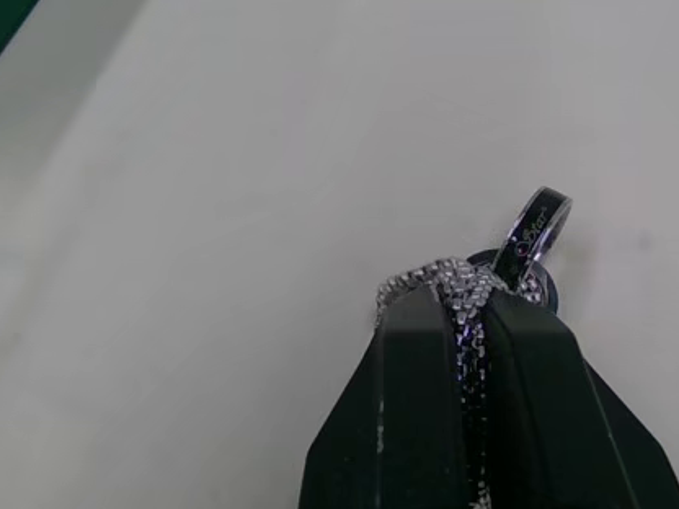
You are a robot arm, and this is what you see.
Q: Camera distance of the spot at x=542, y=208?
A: 0.10 m
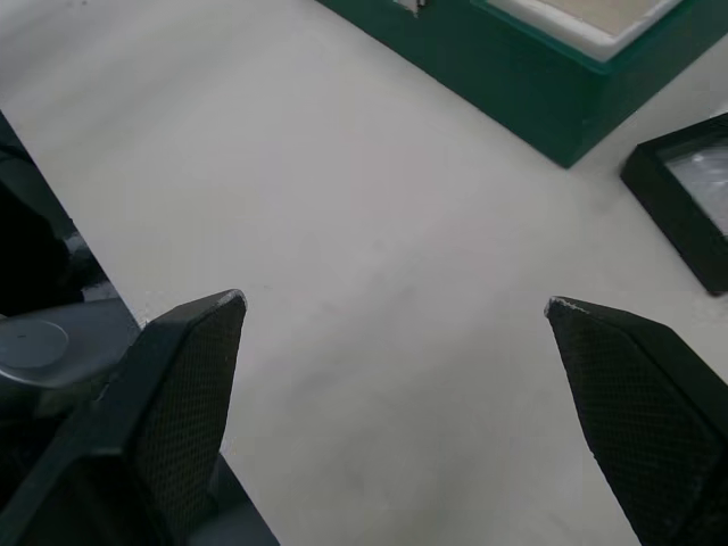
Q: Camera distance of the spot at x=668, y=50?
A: 0.18 m
